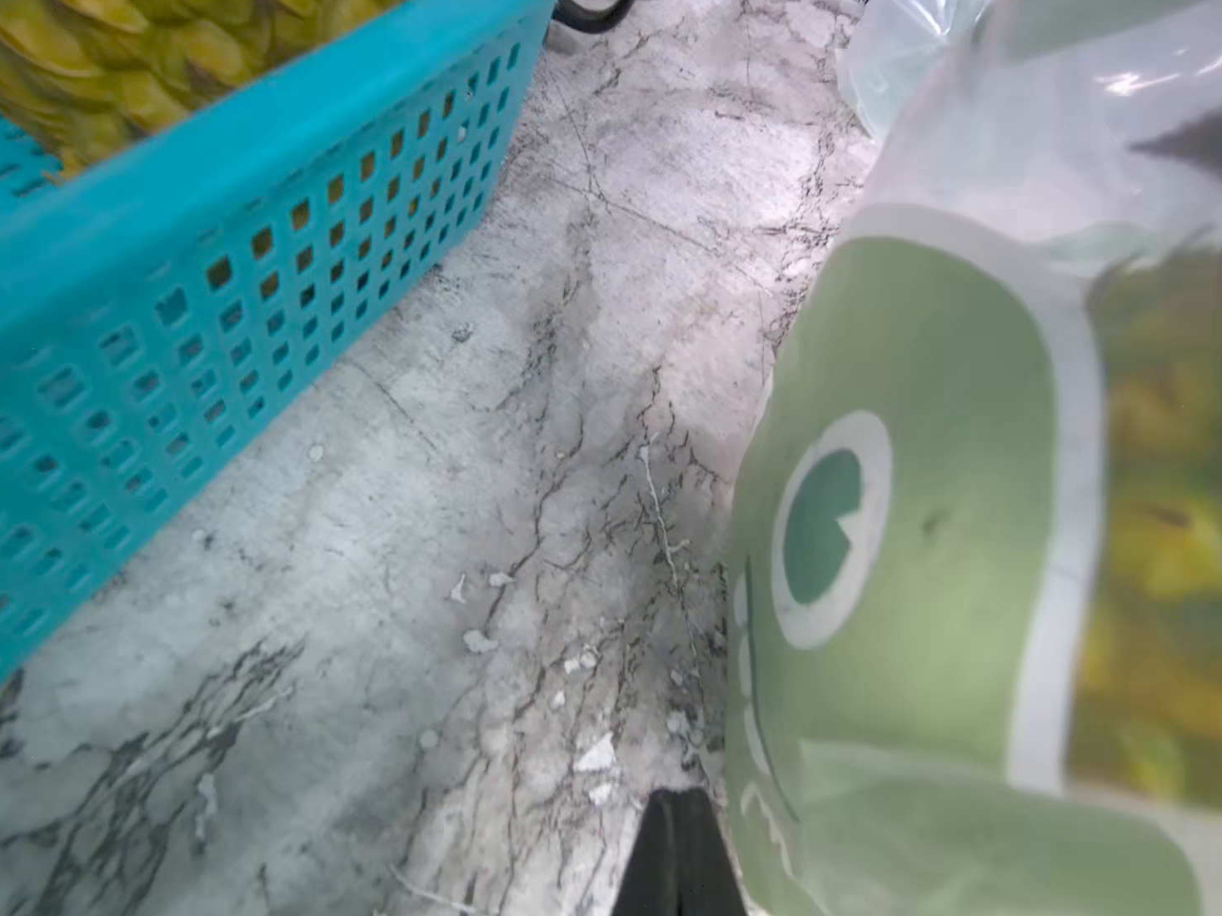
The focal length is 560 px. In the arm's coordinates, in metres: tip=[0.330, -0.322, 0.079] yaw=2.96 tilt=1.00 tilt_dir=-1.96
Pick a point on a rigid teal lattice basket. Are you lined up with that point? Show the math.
Rigid teal lattice basket: at (110, 291)
Where the gripper would land, going straight down: (592, 817)
Offset right in the picture ≈ -0.087 m
Offset up in the picture ≈ 0.056 m
Picture right, in the arm's axes = (cos(yaw), sin(yaw)) = (cos(2.96), sin(2.96)) = (-0.984, 0.181)
Picture up, in the arm's axes = (-sin(yaw), cos(yaw)) = (-0.181, -0.984)
Move = offset right × picture right + offset up × picture up = -0.087 × (-0.984, 0.181) + 0.056 × (-0.181, -0.984) = (0.075, -0.071) m
Target = tip + move = (0.330, -0.322) + (0.075, -0.071) = (0.405, -0.393) m
Distance to move = √(0.075² + (-0.071)²) = 0.103 m
Lined up (within 0.02 m)? 0.103 ≥ 0.02, so no
